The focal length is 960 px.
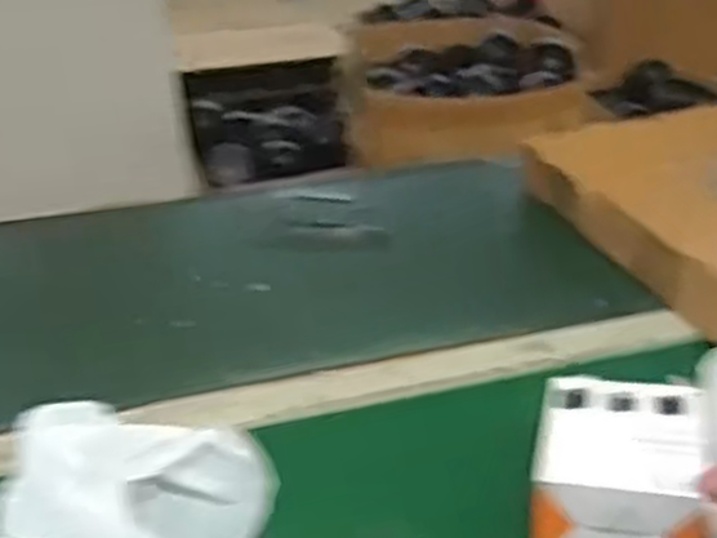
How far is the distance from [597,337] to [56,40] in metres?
1.918

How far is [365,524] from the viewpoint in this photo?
2.398 feet

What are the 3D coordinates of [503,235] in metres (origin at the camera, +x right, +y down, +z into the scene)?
(0.156, -0.036, 1.028)

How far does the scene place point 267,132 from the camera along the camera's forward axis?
2631 millimetres

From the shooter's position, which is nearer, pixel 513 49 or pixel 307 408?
pixel 307 408

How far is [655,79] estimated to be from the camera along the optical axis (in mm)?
2530

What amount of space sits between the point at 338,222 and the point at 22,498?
0.492 m

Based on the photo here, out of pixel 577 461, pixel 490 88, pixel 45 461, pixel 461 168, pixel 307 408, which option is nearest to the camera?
pixel 577 461

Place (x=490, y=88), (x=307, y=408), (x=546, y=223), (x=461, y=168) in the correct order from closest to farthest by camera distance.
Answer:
1. (x=307, y=408)
2. (x=546, y=223)
3. (x=461, y=168)
4. (x=490, y=88)

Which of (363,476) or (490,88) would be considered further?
(490,88)

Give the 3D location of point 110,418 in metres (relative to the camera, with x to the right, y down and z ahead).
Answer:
(-0.170, 0.103, 0.677)

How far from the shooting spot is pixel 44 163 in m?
2.410

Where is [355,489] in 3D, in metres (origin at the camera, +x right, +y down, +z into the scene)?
(-0.002, 0.170, 0.740)

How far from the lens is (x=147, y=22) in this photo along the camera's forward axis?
2.439 metres

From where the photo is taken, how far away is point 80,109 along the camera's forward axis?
7.908 feet

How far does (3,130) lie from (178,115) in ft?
1.343

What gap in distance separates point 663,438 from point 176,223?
0.623 metres

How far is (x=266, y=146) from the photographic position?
258.7 centimetres

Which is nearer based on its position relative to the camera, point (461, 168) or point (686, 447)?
point (686, 447)

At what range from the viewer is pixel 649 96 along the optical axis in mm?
2505

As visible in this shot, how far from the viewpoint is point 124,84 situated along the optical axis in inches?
96.06

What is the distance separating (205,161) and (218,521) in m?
2.025

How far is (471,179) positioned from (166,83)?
1.487 meters
